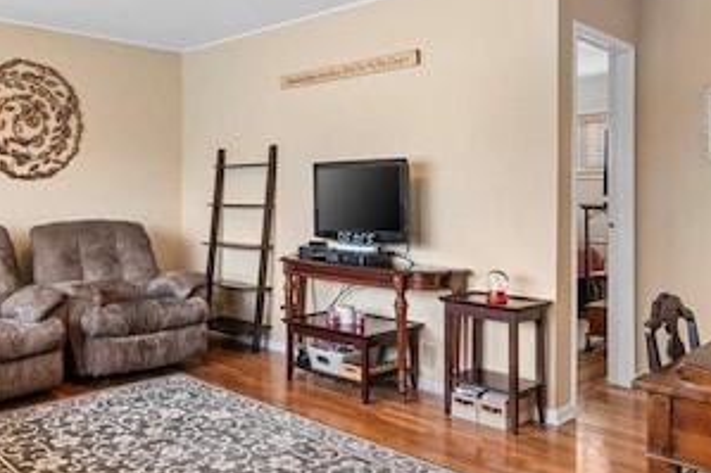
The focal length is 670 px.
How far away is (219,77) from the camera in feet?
18.4

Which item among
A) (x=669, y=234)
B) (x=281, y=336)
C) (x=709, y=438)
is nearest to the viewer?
(x=709, y=438)

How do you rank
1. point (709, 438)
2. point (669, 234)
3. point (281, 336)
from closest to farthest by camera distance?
1. point (709, 438)
2. point (669, 234)
3. point (281, 336)

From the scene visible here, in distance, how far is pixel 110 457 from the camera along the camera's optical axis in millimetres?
3045

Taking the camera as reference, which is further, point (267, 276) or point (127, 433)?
point (267, 276)

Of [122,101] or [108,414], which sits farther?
[122,101]

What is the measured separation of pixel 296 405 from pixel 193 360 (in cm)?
104

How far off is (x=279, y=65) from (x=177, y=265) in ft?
6.93

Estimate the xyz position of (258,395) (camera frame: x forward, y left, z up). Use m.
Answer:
(4.10, 0.62, -0.97)

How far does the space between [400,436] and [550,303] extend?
108cm

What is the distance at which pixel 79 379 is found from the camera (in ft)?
14.1

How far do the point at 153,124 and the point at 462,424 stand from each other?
364cm

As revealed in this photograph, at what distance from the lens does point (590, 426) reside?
3868mm

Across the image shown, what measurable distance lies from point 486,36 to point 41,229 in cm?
336

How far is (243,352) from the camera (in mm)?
5183

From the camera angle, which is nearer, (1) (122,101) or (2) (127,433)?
(2) (127,433)

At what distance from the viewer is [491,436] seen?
3.65m

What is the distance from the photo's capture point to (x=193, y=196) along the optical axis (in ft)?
19.4

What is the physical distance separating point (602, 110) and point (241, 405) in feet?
15.8

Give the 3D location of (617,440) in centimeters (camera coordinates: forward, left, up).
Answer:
(367, -128, -102)

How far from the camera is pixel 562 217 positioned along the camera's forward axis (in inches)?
151

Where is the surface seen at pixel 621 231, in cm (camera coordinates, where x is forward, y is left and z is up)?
(458, -166, 4)

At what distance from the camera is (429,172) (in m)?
4.33
